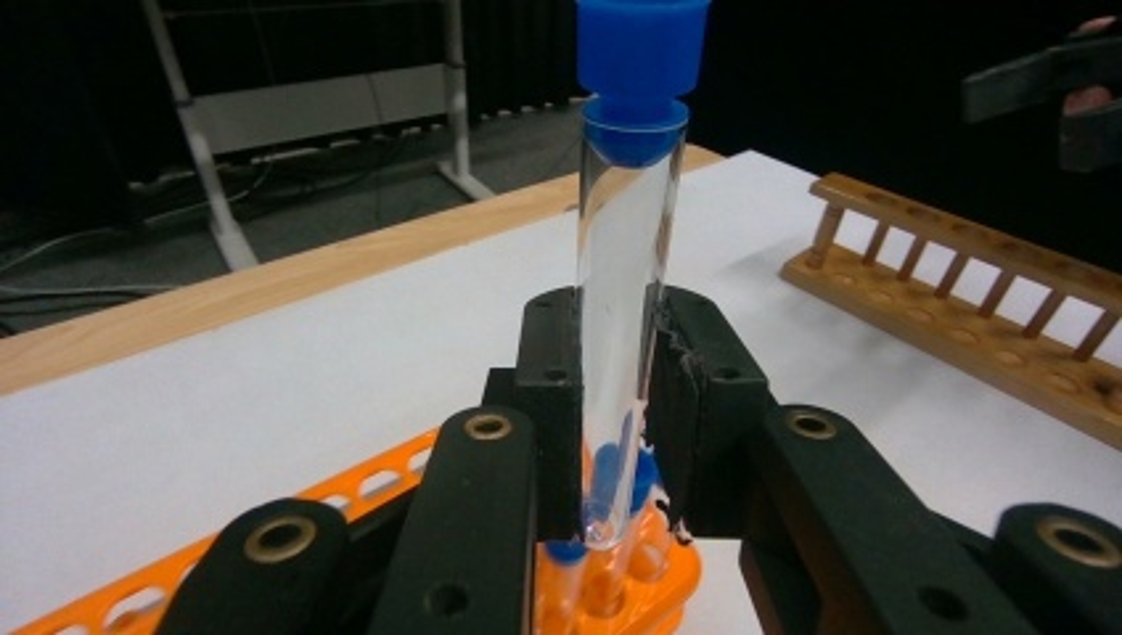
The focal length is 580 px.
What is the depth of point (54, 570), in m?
0.26
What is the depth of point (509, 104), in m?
2.46
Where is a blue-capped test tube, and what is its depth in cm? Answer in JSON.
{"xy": [641, 35], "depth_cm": 5.9}
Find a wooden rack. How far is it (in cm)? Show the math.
Position in the image: (1049, 371)
Edges: (945, 359), (1007, 236)
Apparent size = √((1007 − 945)² + (359 − 236)²) = 138 px
Actual size ≈ 8.9 cm
Depth = focal length × actual size ÷ apparent size = 580 × 8.9 ÷ 138 = 37.4 cm
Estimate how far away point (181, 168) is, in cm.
186.8
